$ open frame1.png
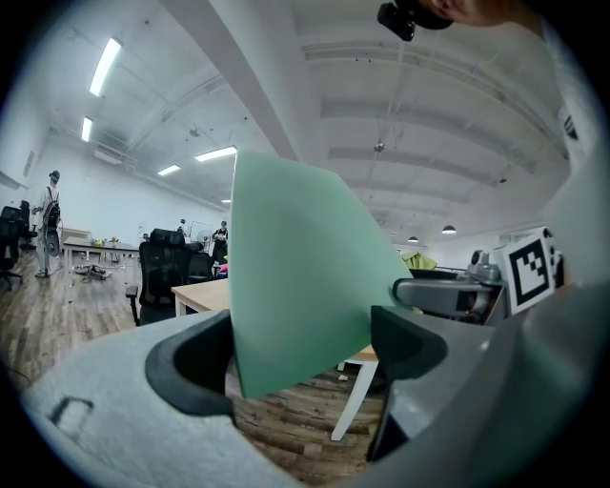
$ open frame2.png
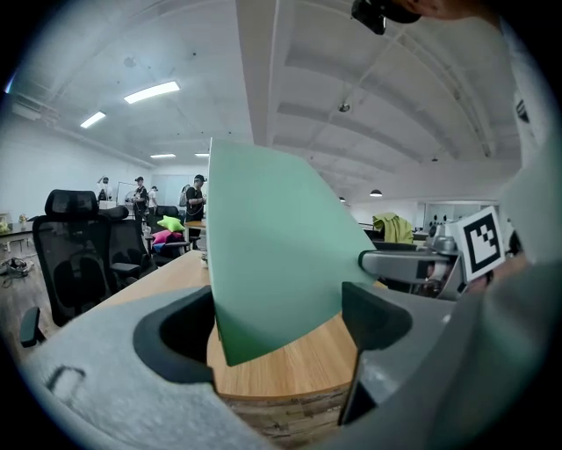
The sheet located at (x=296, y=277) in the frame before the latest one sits 11 centimetres from the camera.
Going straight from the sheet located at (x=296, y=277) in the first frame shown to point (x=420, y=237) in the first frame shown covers 840 centimetres.
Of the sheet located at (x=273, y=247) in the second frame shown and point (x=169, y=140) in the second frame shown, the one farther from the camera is point (x=169, y=140) in the second frame shown.
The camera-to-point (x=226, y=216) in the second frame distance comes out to 11 centimetres.
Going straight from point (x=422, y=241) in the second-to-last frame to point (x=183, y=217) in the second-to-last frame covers 1102 centimetres.
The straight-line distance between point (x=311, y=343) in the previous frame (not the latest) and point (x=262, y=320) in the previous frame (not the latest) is 4 centimetres.
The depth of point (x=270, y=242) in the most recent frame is 11 centimetres.
